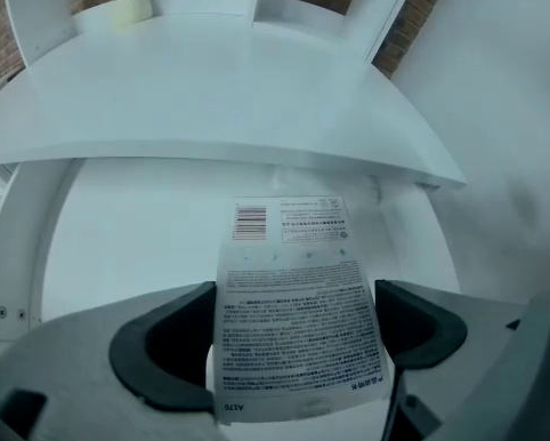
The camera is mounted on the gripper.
[request] From where this photo was taken, how far away is the flat white packet at column 293, row 315? Tell me briefly.
[reply] The depth is 7.8 centimetres.
[request] Out of pixel column 226, row 329 and pixel column 256, row 107, which one is the farther away? Tell me briefly.
[reply] It would be pixel column 256, row 107.
[request] Is pixel column 321, row 283 in front of pixel column 317, row 174, as seen from the camera?
[reply] Yes.
